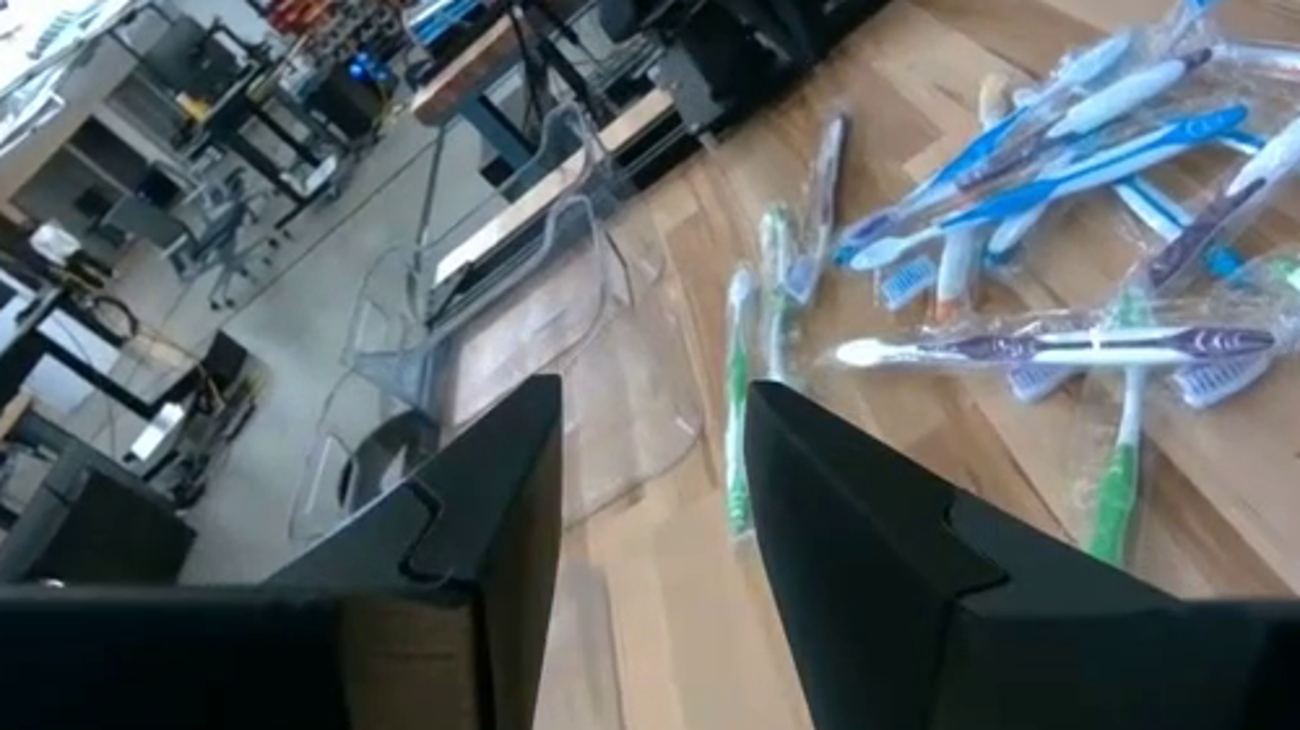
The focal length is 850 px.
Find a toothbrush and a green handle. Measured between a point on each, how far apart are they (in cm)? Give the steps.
Toothbrush: at (1108, 344), depth ≈ 32.3 cm
Green handle: at (1119, 484), depth ≈ 30.9 cm
Gap in the image plane ≈ 5.1 cm
Depth gap = 32.3 - 30.9 = 1.4 cm
Straight-line distance = √(gap in the image plane² + depth gap²) = √(5.1² + 1.4²) = 5.3 cm
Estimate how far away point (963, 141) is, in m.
0.50
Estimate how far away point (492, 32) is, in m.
1.79
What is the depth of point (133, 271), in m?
5.81
